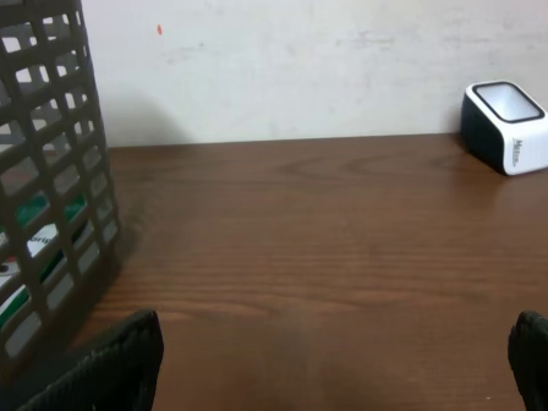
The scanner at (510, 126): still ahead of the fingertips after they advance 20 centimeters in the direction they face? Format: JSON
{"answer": true}
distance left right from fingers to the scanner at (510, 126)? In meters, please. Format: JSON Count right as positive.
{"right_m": 0.212}
